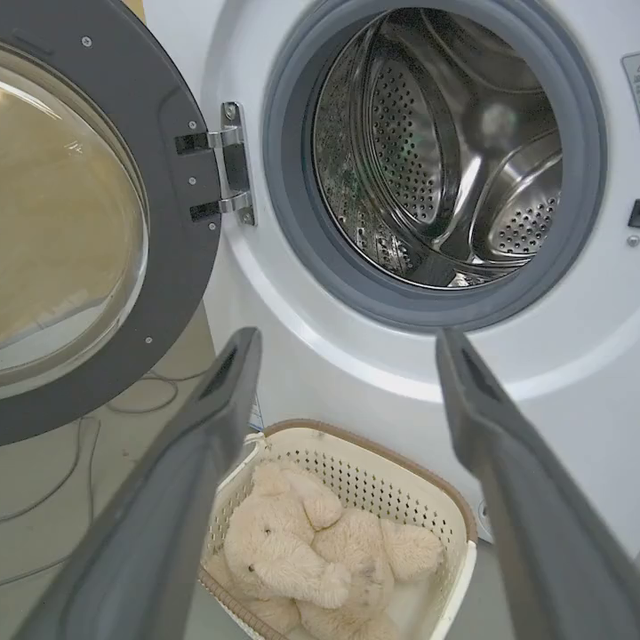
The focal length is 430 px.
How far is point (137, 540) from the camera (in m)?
0.060
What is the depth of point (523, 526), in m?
0.066
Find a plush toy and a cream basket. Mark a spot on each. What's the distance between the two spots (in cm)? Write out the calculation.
Plush toy: at (268, 567), depth ≈ 44.7 cm
Cream basket: at (380, 483), depth ≈ 56.5 cm
Offset across the image ≈ 13.4 cm
Depth offset = 56.5 - 44.7 = 11.8 cm
Straight-line distance = √(offset across the image² + depth offset²) = √(13.4² + 11.8²) = 17.9 cm
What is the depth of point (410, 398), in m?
0.512
